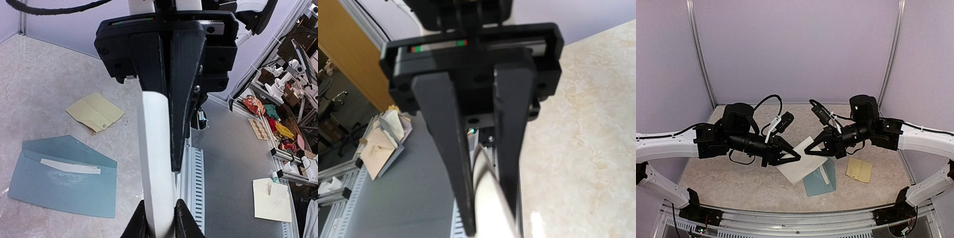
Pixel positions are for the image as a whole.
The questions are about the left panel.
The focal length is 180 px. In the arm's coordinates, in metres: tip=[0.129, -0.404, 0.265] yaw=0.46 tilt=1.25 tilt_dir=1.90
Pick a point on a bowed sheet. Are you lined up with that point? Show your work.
Bowed sheet: pixel (156, 163)
Going straight down, the gripper lands at: (161, 205)
Error right in the image ≈ -0.015 m
Error up in the image ≈ 0.008 m
Image right, in the arm's axes = (cos(yaw), sin(yaw)) = (cos(0.46), sin(0.46)) = (0.896, 0.444)
Image up, in the arm's axes = (-sin(yaw), cos(yaw)) = (-0.444, 0.896)
Move = error right × image right + error up × image up = -0.015 × (0.896, 0.444) + 0.008 × (-0.444, 0.896) = (-0.017, 0.001) m
Goal = tip + move = (0.129, -0.404) + (-0.017, 0.001) = (0.112, -0.403) m
Distance to move = √((-0.017)² + 0.001²) = 0.017 m
Lined up (within 0.02 m)? 0.017 < 0.02, so yes
